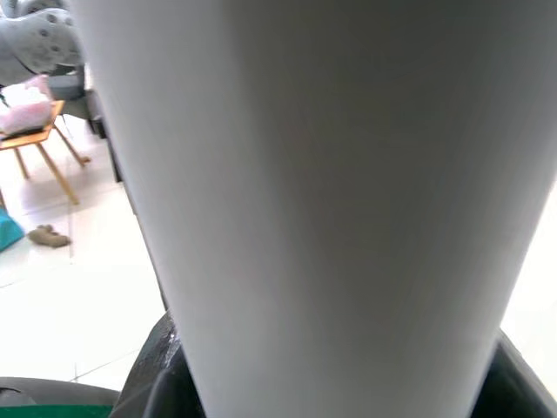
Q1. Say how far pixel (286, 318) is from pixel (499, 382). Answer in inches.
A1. My estimate is 1.6in.

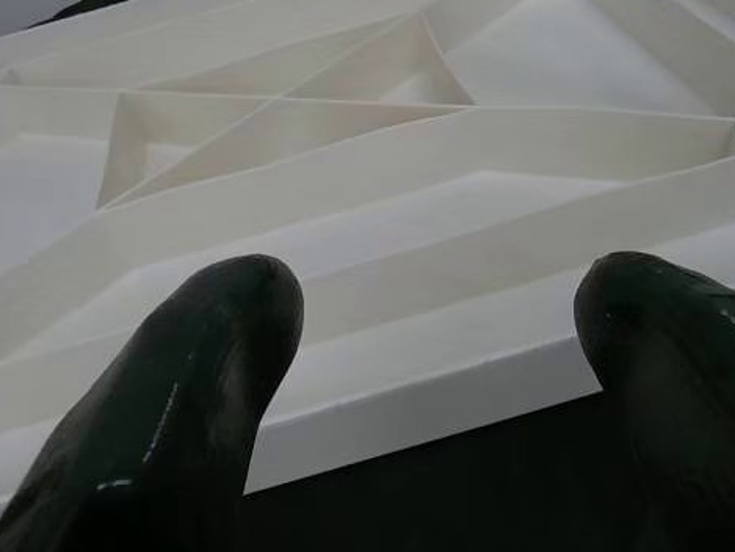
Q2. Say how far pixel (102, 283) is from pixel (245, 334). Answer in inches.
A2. My estimate is 6.6in.

